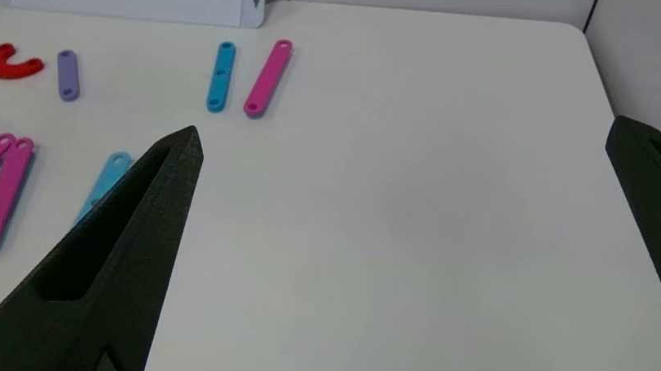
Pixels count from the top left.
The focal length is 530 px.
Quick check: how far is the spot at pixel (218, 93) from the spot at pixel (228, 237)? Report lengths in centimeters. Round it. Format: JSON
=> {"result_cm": 18}
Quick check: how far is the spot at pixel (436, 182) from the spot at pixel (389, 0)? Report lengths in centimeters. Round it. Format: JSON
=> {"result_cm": 31}
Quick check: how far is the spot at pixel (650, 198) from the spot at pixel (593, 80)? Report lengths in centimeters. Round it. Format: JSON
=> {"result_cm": 56}
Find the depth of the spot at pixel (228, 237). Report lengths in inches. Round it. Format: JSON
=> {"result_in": 18}
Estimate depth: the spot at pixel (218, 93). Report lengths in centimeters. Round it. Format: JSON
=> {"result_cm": 57}
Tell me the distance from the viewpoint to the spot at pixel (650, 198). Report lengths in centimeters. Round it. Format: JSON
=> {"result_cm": 11}
